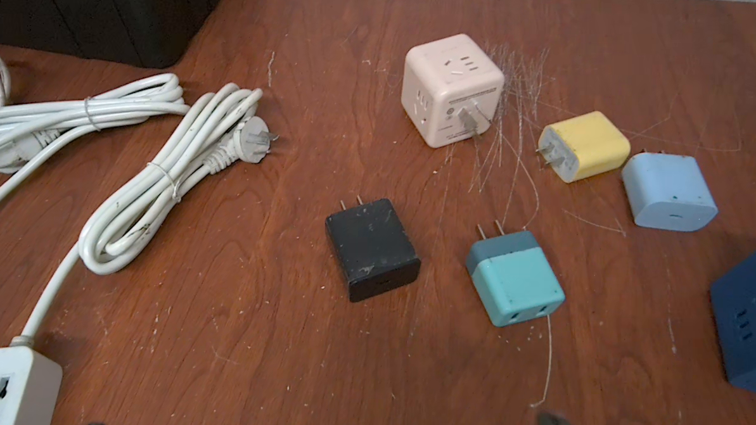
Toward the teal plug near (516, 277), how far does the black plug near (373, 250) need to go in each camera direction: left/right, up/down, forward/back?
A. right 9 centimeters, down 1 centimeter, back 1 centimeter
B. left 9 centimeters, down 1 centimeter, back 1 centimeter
A.
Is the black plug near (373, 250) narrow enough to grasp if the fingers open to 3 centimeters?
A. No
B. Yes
A.
